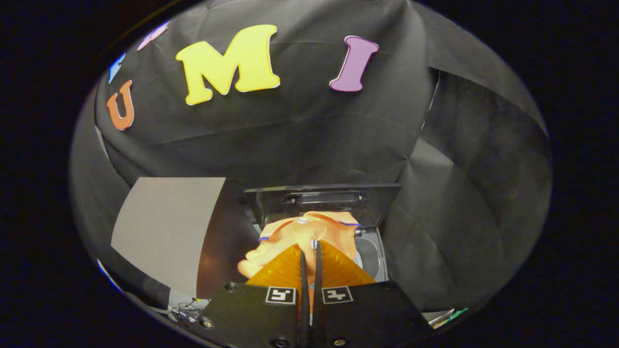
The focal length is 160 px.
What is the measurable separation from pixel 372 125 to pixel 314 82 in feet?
1.080

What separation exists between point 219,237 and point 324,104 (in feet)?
1.943

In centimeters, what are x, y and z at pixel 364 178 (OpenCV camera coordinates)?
(29.9, 2.9, 86.6)

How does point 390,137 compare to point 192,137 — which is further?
point 390,137

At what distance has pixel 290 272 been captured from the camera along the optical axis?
0.083 m

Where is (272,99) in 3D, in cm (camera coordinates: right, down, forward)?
(-12.9, -29.7, 50.4)

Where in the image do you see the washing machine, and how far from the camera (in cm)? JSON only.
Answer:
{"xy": [372, 252], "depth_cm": 44.8}

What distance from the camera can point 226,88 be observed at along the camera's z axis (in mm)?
408

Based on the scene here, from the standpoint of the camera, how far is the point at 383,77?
1.494 ft

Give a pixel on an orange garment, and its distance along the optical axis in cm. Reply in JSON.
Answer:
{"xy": [309, 231], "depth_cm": 13.4}

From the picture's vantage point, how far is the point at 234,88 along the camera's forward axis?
1.386ft

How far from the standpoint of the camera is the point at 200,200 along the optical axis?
0.266 m

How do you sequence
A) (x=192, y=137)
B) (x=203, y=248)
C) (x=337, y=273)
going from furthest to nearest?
1. (x=192, y=137)
2. (x=203, y=248)
3. (x=337, y=273)

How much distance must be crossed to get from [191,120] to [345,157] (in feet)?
2.392

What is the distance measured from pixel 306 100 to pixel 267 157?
0.337 meters

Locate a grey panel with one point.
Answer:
(168, 230)

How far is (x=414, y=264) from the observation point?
57.6cm

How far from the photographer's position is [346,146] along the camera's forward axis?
75.0 centimetres

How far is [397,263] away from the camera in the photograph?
2.317ft
